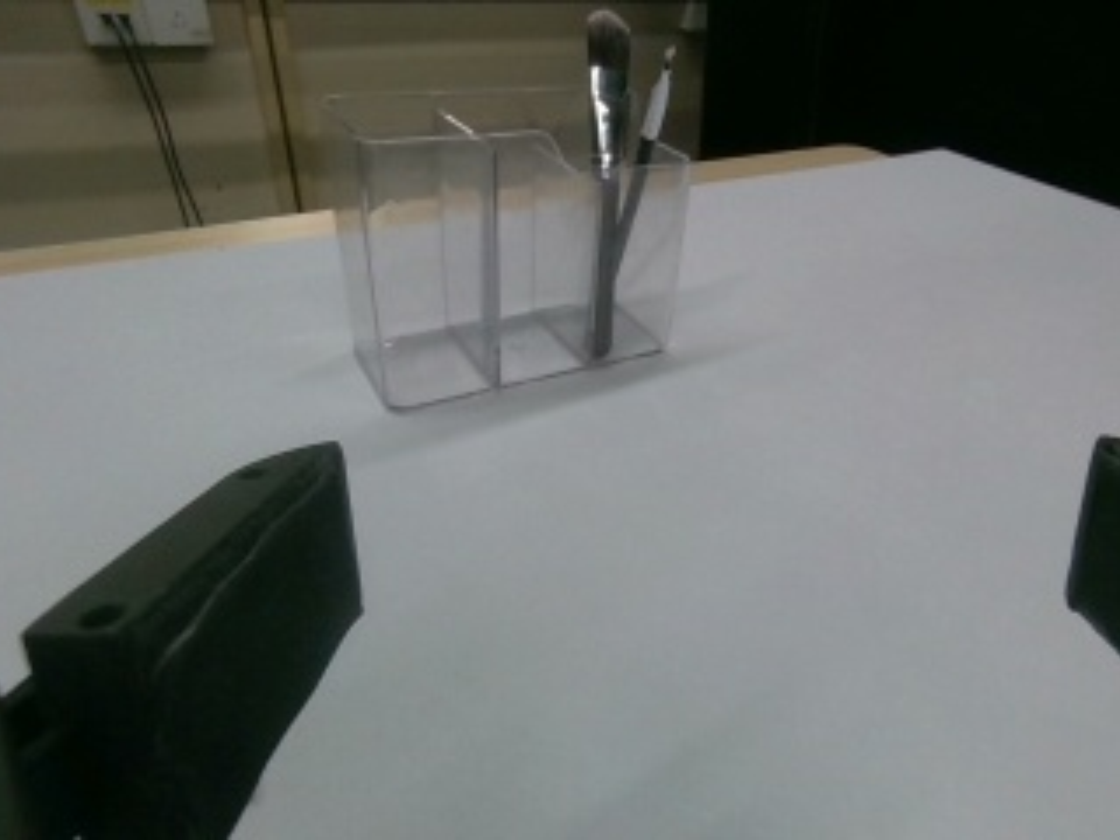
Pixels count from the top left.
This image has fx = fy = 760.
camera-to-organizer distance (millimetres): 249
range the organizer at column 463, row 180 to the makeup brush at column 607, row 36 (millimetres): 109
the organizer span across (millimetres): 129
